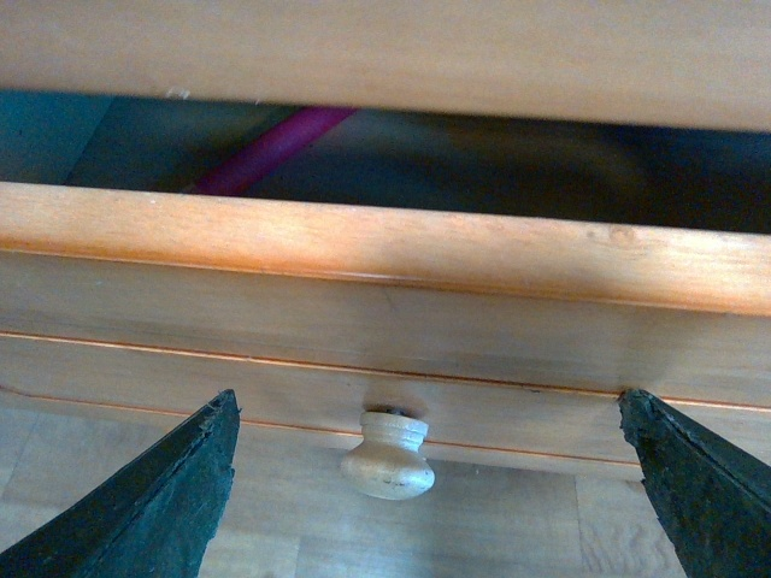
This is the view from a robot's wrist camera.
1. my fingertips and the knob at [387, 455], less than 1 centimetre apart?
Options: No | Yes
No
2. The part-open drawer at [386, 253]: nearer than 2 centimetres to the end effector's fingertips?
Options: Yes | No
No
